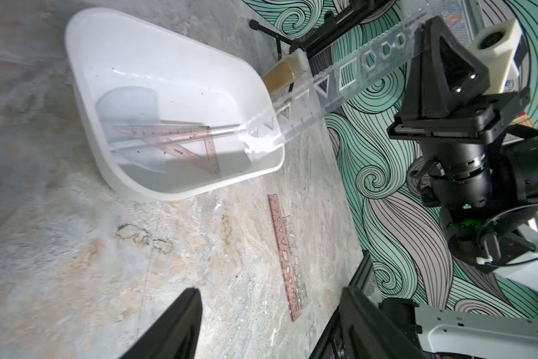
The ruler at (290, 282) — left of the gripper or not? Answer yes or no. no
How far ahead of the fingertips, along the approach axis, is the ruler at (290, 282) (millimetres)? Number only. 187
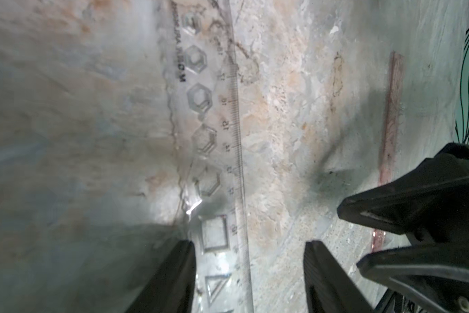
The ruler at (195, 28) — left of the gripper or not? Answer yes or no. yes
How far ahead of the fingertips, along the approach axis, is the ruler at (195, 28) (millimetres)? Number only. 35
